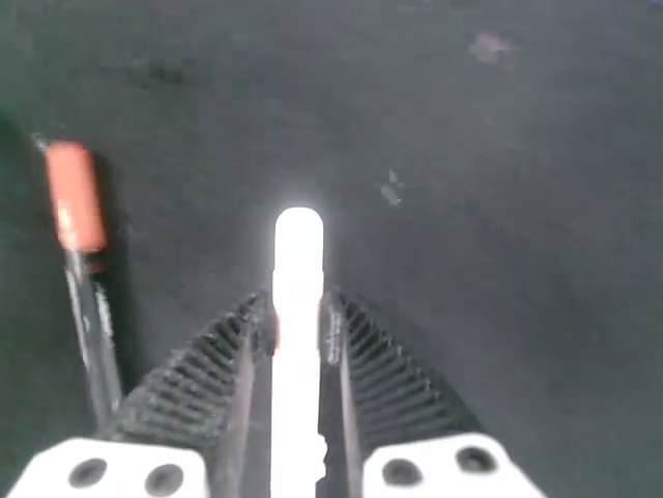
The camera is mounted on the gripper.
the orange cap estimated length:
0.03 m
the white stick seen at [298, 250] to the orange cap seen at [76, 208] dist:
0.06 m
